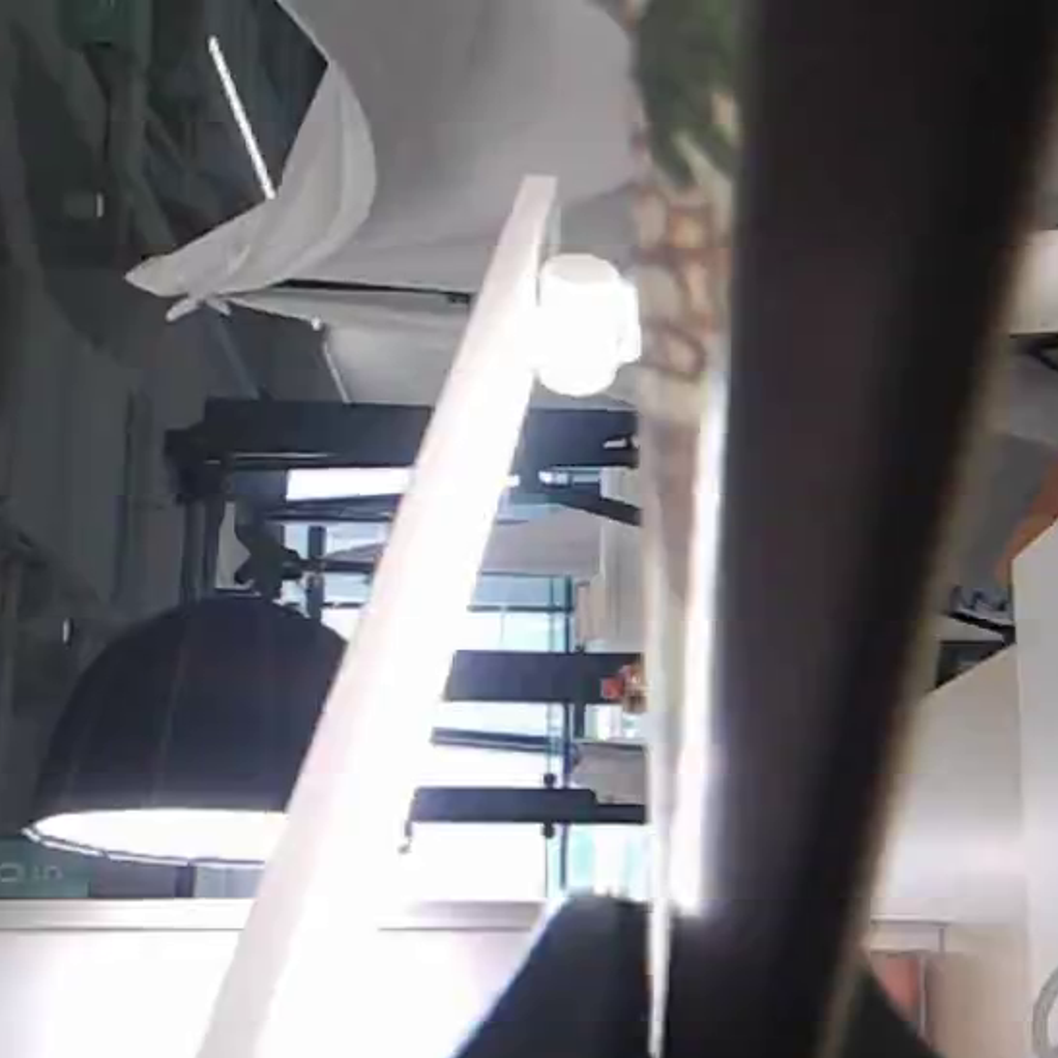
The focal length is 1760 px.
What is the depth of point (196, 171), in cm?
623.3
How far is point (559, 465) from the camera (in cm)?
245.7
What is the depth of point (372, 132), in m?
2.099
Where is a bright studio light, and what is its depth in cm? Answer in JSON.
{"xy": [587, 331], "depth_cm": 41.9}
